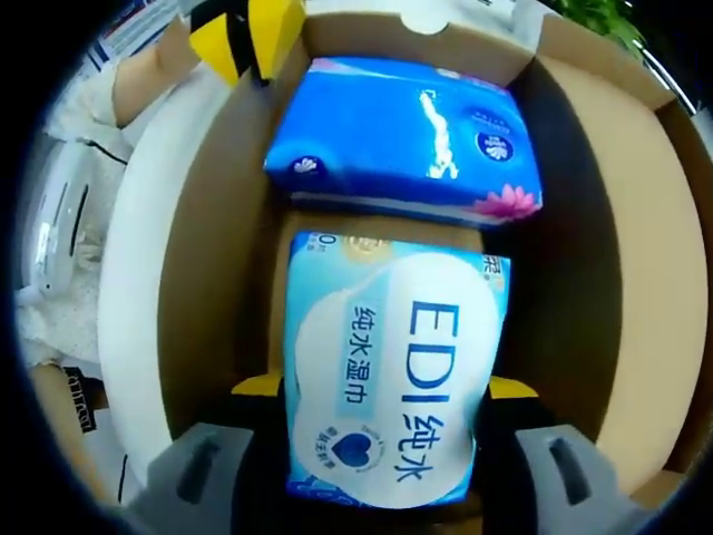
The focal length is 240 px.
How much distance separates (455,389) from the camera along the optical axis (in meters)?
0.073

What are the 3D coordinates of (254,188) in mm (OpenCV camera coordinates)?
(-56, -38, 92)

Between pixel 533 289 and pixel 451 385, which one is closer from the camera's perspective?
pixel 451 385

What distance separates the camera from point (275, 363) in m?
0.123

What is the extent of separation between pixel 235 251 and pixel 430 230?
10.7cm

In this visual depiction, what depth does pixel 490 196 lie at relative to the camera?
0.303ft

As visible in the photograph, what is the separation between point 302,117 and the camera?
88mm

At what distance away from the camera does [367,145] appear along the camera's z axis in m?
0.088

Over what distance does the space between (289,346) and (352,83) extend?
0.417 ft

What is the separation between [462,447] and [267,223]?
139 mm

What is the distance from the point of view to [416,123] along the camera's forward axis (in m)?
0.090

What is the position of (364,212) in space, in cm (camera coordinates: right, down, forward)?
(-0.7, -3.4, 13.0)

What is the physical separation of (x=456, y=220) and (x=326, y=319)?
9.1 centimetres

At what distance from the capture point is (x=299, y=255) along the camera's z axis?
0.277 feet

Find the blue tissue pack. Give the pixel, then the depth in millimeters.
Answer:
(407, 134), 89 millimeters

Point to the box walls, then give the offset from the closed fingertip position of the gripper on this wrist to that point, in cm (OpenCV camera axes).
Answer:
(212,256), offset (-7.1, -6.1, -5.8)

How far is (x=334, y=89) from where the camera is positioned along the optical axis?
91 millimetres

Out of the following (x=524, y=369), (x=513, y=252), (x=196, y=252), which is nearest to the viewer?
(x=196, y=252)

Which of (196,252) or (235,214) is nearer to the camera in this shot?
(196,252)
